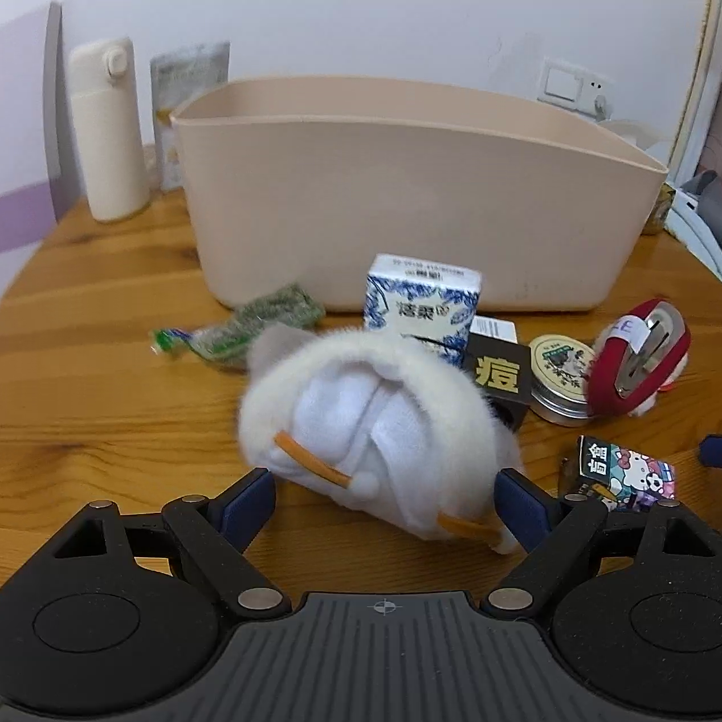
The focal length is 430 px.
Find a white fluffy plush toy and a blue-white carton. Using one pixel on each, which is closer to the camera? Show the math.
White fluffy plush toy: at (370, 421), depth ≈ 14.5 cm
Blue-white carton: at (421, 301), depth ≈ 17.7 cm
Compare the depths: 14.5 < 17.7
Answer: white fluffy plush toy
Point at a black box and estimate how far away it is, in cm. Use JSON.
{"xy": [493, 371], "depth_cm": 18.7}
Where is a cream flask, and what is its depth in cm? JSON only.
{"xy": [105, 131], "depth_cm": 27.0}
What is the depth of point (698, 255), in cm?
43.4
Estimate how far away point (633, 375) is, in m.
0.189
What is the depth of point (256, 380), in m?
0.160
